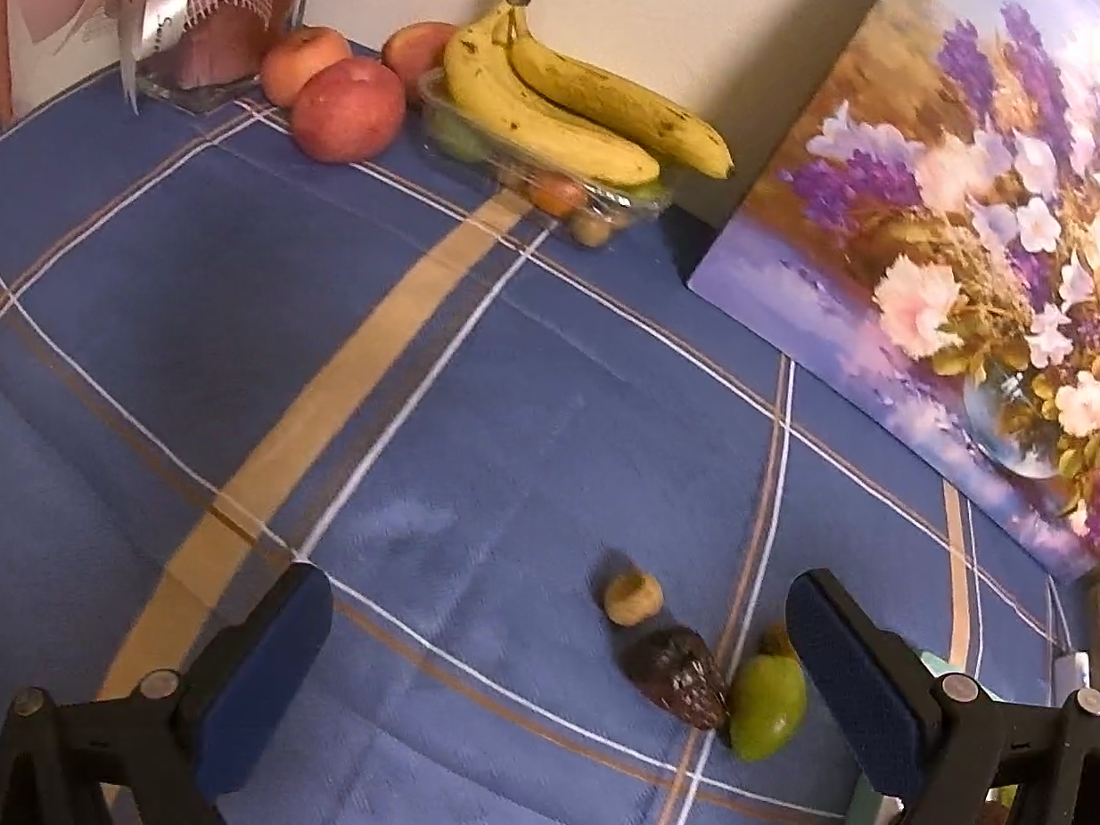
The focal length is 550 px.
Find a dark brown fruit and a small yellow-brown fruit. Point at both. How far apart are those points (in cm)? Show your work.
Dark brown fruit: at (671, 666), depth ≈ 20.1 cm
Small yellow-brown fruit: at (632, 598), depth ≈ 22.1 cm
Gap in the image plane ≈ 2.9 cm
Depth gap = 22.1 − 20.1 = 2.0 cm
Straight-line distance = √(gap in the image plane² + depth gap²) = √(2.9² + 2.0²) = 3.5 cm
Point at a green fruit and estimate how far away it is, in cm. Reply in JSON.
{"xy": [770, 690], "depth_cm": 20.5}
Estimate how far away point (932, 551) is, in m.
0.33
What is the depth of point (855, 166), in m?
0.28
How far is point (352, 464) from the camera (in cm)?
22.3
